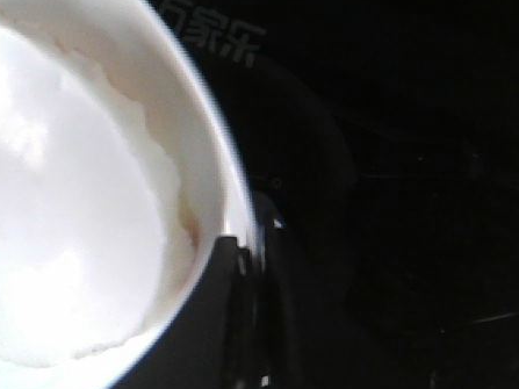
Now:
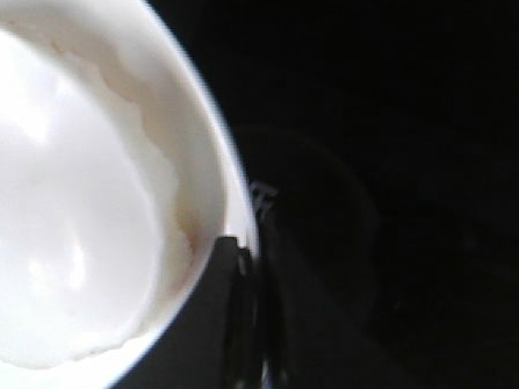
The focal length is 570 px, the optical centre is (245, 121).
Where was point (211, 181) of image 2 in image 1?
moved
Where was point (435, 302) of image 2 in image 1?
[471, 161]
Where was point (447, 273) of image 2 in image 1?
[487, 125]
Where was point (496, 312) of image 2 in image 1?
out of view
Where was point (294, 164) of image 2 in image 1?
[293, 0]
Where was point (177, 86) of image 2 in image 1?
moved
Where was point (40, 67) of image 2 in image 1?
moved
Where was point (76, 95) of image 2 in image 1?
moved
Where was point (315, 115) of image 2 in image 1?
out of view
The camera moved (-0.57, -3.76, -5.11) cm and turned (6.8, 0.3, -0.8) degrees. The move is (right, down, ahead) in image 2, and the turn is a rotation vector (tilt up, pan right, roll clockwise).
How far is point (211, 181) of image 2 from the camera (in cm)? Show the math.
Match in image 1: it moved, so can't triangulate
Depth ≈ 12.1 cm
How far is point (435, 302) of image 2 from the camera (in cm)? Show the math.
Match in image 1: (471, 161)
Lens distortion: small
Corrected for the turn = (471, 161) rotated by (-6.8, -0.3, 0.8) degrees = (470, 233)
Shift in y = 233 - 302 = -69 px
Pixels from centre = 233 - 121 = 112 px
Depth = (focal length × move down - pixels from centre × move ahead) / shift = (570 × (-3.76) - 112 × (-5.11)) / (-69) = (-2143.2 - (-572.32)) / (-69) = -1570.88 / (-69) = 22.8 cm
